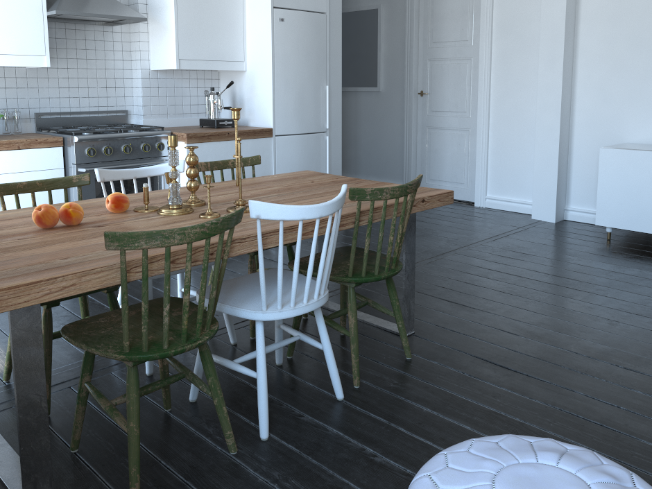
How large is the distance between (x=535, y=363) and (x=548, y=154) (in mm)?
3066

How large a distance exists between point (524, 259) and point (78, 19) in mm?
3661

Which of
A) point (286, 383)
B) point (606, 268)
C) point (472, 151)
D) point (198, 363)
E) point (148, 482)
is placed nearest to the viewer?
point (148, 482)

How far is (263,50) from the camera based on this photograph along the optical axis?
467 centimetres

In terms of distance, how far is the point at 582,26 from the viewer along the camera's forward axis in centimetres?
506

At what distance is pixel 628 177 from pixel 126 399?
4.03 metres

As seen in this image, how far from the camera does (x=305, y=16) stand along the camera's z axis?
4.74 metres

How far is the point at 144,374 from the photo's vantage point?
2.67 metres

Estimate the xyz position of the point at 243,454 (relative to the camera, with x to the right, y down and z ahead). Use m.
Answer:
(-0.27, 0.69, 2.11)

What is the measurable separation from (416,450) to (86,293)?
1331 millimetres

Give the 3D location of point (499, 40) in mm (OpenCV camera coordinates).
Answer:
(1660, -1939, 5624)

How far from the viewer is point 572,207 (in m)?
5.47

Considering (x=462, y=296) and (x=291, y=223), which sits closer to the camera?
(x=291, y=223)

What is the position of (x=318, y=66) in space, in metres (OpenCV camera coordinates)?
(-0.06, -1.48, 4.95)

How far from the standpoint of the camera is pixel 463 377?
2628 millimetres

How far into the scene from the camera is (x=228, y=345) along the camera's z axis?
9.67 ft

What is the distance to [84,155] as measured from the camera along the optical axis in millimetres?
3939

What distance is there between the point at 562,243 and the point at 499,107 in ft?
5.53

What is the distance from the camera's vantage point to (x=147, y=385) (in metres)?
2.08

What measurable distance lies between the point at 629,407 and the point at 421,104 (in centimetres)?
461

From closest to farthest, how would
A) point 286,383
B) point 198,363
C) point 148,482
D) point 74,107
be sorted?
point 148,482 → point 198,363 → point 286,383 → point 74,107

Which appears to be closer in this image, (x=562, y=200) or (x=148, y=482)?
(x=148, y=482)

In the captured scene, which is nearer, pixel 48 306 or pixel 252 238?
pixel 252 238
